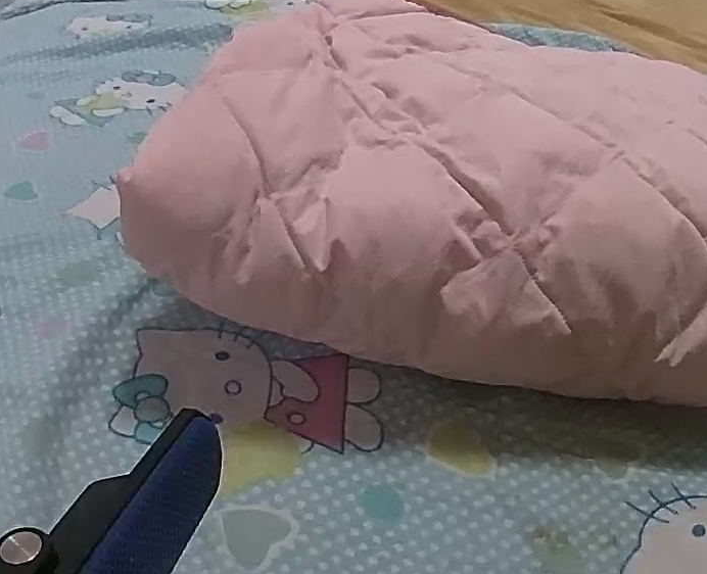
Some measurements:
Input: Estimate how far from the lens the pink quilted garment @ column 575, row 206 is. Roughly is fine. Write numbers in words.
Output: Twenty-five centimetres.
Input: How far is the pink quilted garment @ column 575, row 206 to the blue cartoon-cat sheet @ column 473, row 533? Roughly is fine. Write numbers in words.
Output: Fourteen centimetres.
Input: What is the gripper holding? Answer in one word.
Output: Nothing
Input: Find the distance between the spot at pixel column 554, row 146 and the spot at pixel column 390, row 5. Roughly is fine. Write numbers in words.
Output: Twenty-two centimetres.
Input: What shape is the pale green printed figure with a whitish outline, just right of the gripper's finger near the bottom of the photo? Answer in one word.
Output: Heart
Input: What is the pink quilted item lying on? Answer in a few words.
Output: A blue cartoon-cat sheet
